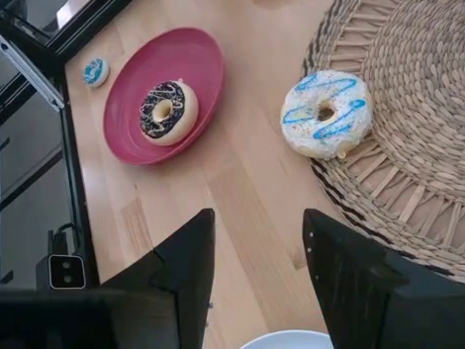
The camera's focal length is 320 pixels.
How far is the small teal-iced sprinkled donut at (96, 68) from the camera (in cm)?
54.4
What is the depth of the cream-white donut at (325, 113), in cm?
28.1
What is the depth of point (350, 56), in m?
0.323
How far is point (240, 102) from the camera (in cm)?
37.9
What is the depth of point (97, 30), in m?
0.613
